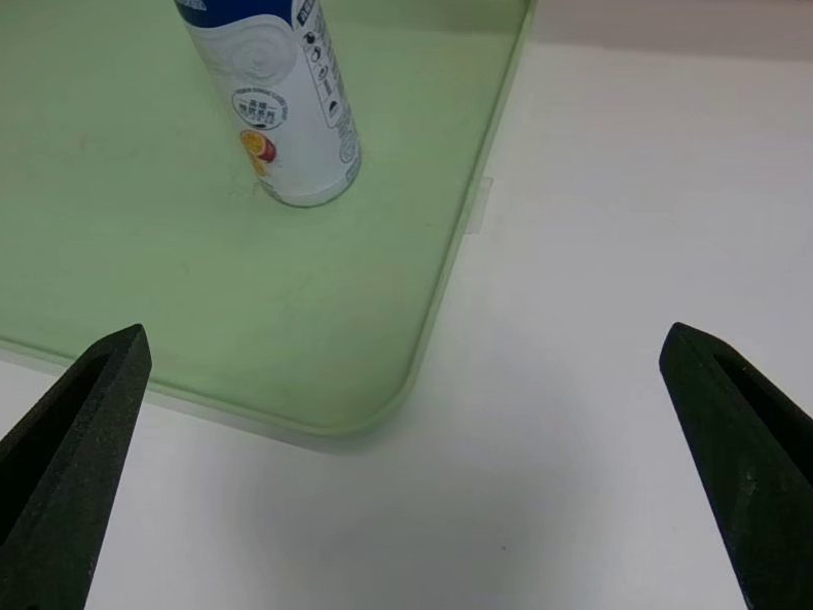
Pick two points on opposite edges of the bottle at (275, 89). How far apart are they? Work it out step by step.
Real size: about 4.4 cm
Edges: (232, 110), (335, 61)
Size in the image = sqrt((335 - 232)^2 + (110 - 61)^2) = 114 px
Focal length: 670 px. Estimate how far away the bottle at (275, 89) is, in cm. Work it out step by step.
Distance = focal length * real size / size in the image = 670 * 4.4 / 114 = 25.9 cm
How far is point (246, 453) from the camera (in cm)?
27.6
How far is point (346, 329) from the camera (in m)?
0.287
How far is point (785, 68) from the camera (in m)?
0.294
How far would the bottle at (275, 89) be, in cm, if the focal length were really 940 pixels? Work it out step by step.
Distance = focal length * real size / size in the image = 940 * 4.4 / 114 = 36.3 cm
